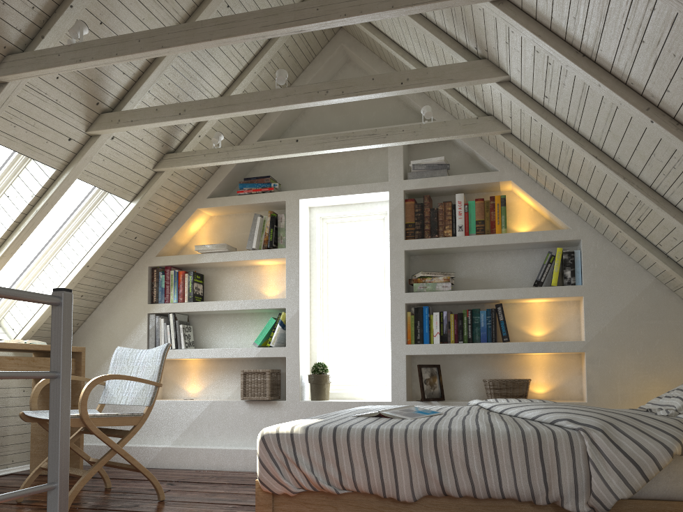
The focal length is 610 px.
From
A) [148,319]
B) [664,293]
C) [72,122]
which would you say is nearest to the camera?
[72,122]

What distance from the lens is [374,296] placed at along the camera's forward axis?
167 inches

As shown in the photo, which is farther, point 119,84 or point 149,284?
point 149,284

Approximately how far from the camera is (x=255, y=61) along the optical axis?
3.83 m

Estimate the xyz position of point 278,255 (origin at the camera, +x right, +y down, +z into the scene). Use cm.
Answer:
(-42, 0, 410)

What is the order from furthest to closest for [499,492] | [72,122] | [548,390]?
1. [548,390]
2. [72,122]
3. [499,492]

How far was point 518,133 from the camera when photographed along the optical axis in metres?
3.23

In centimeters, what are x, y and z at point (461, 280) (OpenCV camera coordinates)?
(77, 16, 393)

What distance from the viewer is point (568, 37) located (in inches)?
81.5

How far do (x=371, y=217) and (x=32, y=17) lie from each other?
7.48 ft

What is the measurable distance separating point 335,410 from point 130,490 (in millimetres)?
1288

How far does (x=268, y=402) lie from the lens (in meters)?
3.93

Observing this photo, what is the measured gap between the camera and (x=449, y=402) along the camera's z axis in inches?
142

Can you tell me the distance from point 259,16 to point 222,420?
259 centimetres

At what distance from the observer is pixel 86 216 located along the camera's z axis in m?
3.97

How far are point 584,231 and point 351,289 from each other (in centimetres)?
156

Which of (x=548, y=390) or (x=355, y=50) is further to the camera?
(x=355, y=50)

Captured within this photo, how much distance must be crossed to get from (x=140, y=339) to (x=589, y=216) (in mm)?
3012

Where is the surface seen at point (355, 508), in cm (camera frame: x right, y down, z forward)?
(4, 81, 189)

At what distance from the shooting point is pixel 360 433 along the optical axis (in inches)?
73.8

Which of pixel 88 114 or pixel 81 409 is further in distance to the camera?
pixel 88 114

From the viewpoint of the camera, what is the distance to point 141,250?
433 centimetres

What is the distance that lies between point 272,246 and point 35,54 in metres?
1.82
